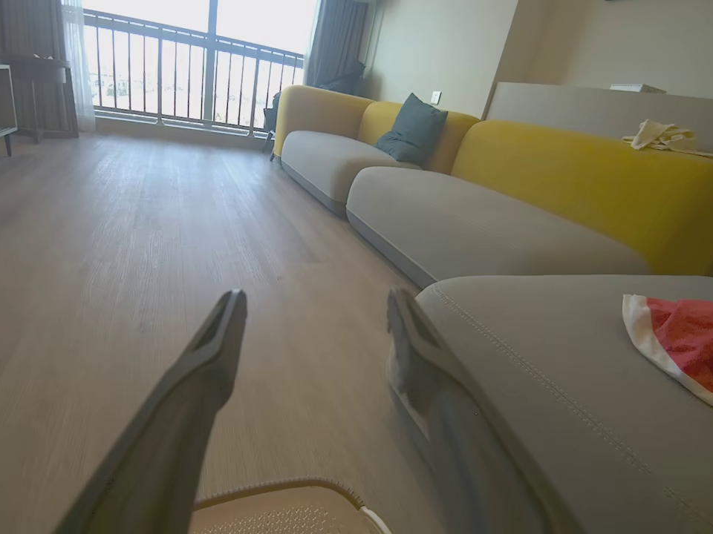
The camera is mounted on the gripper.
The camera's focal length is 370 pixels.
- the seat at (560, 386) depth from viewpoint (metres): 0.47
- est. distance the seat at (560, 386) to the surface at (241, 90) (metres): 3.55
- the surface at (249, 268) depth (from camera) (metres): 1.29
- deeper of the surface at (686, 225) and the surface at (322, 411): surface at (686, 225)
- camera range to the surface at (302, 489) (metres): 0.48
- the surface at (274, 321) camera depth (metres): 1.05
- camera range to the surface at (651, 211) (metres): 1.19
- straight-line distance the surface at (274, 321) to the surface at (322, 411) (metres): 0.34
